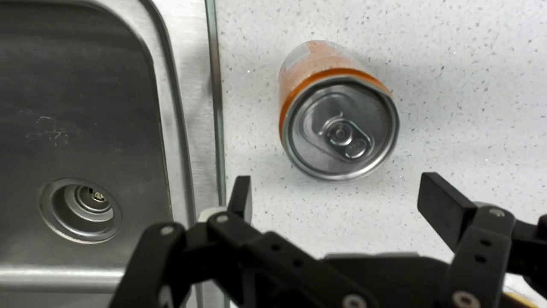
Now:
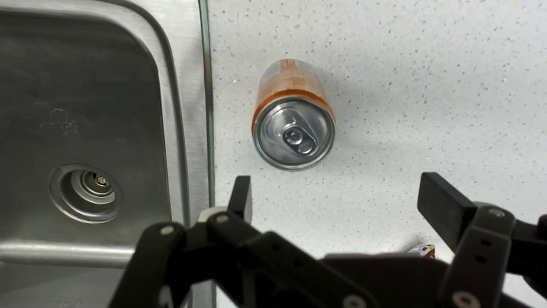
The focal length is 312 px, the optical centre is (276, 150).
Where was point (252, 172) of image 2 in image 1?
[271, 183]
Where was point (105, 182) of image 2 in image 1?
[102, 197]
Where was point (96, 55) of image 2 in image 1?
[85, 53]
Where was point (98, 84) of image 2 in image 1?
[88, 86]
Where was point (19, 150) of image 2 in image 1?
[4, 165]
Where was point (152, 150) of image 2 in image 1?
[153, 160]
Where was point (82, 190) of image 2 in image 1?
[77, 206]
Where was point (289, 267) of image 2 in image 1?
on the gripper
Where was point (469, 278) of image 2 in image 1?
on the gripper
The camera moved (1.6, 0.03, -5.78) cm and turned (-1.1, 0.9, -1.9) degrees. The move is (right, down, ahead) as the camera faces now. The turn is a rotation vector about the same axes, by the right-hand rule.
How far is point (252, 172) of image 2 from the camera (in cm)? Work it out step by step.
Match in image 1: (271, 183)
Lens distortion: small
With the camera's turn undone = (271, 183) rotated by (1.1, -0.9, 1.9) degrees = (265, 177)
Disparity in x = 265 - 252 = 13 px
Pixels from centre = 265 - 276 = -11 px
Depth = (focal length * move right - pixels from centre * move ahead) / disparity = (312 * 1.6 - (-11) * (-5.78)) / 13 = (499.2 - 63.58) / 13 = 435.62 / 13 = 33.5 cm
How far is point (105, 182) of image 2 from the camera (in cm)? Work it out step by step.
Match in image 1: (102, 197)
Lens distortion: small
With the camera's turn undone = (102, 197) rotated by (1.1, -0.9, 1.9) degrees = (95, 185)
Disparity in x = 95 - 105 = -10 px
Pixels from centre = 95 - 276 = -181 px
Depth = (focal length * move right - pixels from centre * move ahead) / disparity = (312 * 1.6 - (-181) * (-5.78)) / (-10) = (499.2 - 1046.18) / (-10) = -546.98 / (-10) = 54.7 cm
